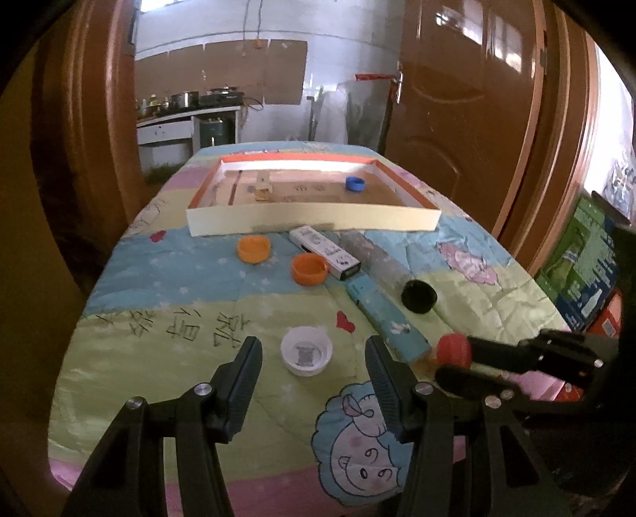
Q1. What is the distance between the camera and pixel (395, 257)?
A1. approximately 24.0 centimeters

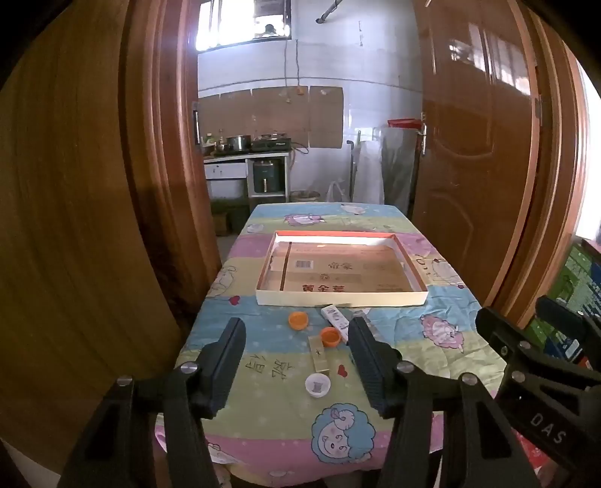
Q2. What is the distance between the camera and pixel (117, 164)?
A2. approximately 18.4 centimeters

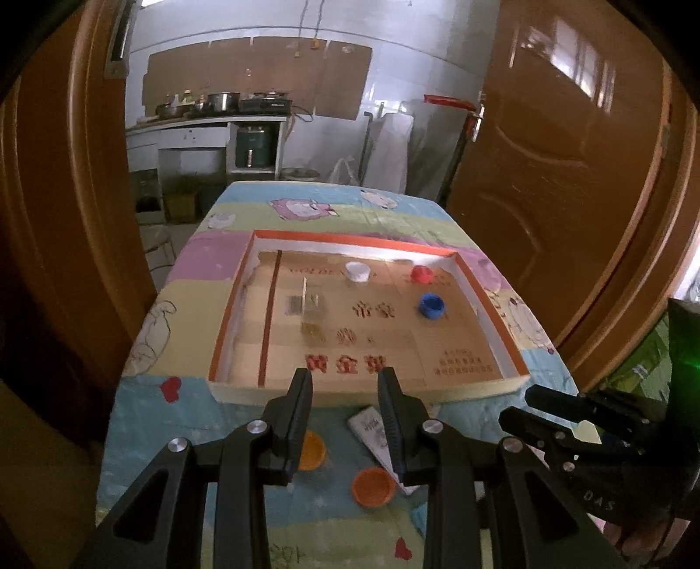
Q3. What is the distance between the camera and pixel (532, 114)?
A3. approximately 53.1 centimeters

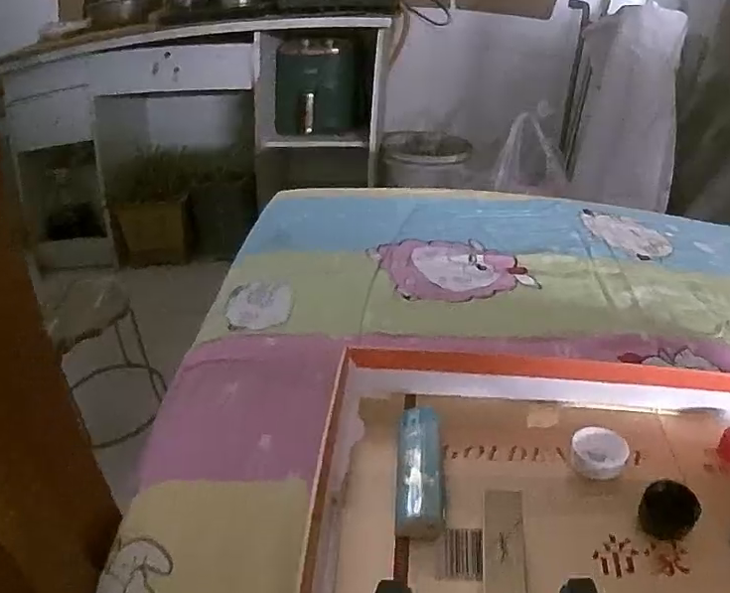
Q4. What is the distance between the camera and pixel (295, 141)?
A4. approximately 172.8 centimeters

